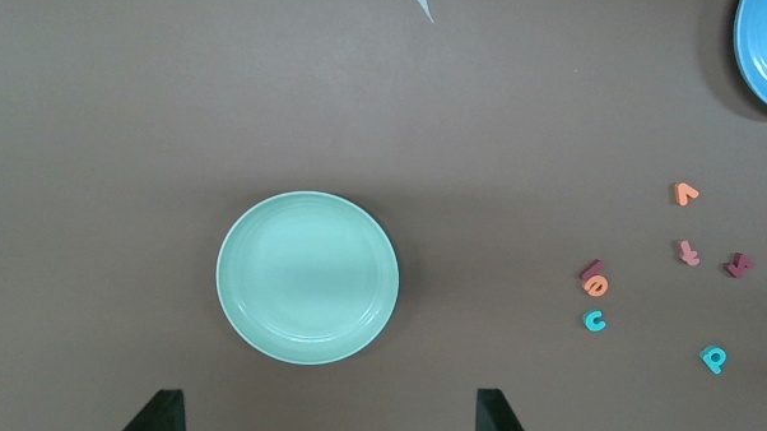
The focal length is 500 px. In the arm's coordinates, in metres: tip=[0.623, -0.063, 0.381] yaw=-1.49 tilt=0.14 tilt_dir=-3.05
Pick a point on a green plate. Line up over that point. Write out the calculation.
Green plate: pixel (306, 262)
Going straight down, the gripper lands at: (352, 191)
Error right in the picture ≈ -0.053 m
Error up in the picture ≈ -0.078 m
Picture right, in the arm's axes = (cos(yaw), sin(yaw)) = (cos(-1.49), sin(-1.49)) = (0.081, -0.997)
Picture up, in the arm's axes = (-sin(yaw), cos(yaw)) = (0.997, 0.081)
Move = error right · picture right + error up · picture up = -0.053 · (0.081, -0.997) + (-0.078) · (0.997, 0.081) = (-0.082, 0.047) m
Target = tip + move = (0.623, -0.063) + (-0.082, 0.047) = (0.541, -0.016) m
Distance to move = √((-0.082)² + 0.047²) = 0.095 m
Lined up to begin with (within 0.02 m)? 0.095 ≥ 0.02, so no
